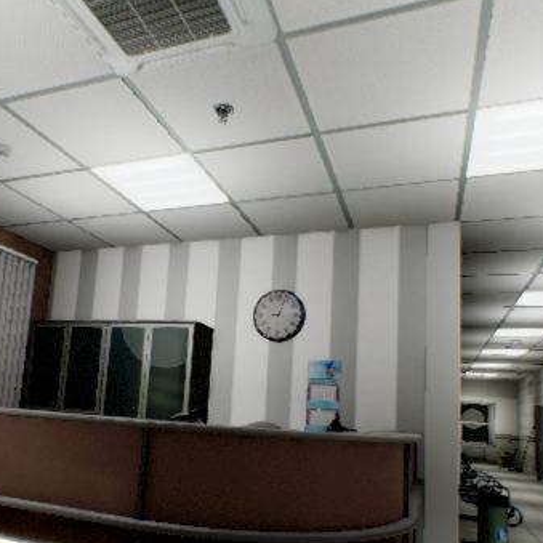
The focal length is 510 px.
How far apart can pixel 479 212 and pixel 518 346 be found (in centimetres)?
886

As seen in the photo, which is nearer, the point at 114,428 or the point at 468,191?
the point at 114,428

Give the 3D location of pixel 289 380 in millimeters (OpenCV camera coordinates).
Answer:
(165, 1201, 5481)

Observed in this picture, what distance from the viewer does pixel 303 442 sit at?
2206 millimetres

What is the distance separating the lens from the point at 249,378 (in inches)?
221

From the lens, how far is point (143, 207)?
527 centimetres

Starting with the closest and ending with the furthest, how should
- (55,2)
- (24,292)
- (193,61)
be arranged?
1. (55,2)
2. (193,61)
3. (24,292)

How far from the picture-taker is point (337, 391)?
5.30 m

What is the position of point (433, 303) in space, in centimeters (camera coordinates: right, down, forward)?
(155, 36, 530)

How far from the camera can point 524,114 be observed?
12.2 ft

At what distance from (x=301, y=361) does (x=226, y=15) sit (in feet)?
11.8

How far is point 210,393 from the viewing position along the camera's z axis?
18.6 feet

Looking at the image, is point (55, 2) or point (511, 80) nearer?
point (55, 2)

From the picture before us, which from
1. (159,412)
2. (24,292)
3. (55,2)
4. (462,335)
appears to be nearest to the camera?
(55,2)

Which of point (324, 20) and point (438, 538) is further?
point (438, 538)

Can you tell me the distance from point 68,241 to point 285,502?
520 cm

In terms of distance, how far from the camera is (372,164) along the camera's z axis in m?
4.36

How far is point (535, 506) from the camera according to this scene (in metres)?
9.23

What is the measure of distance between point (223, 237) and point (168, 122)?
2.41 meters

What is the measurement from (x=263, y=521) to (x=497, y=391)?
2159cm

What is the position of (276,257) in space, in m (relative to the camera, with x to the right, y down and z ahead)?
(0.02, -0.12, 5.93)

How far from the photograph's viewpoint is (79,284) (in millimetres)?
6597

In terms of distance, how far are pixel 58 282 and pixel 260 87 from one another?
14.8ft
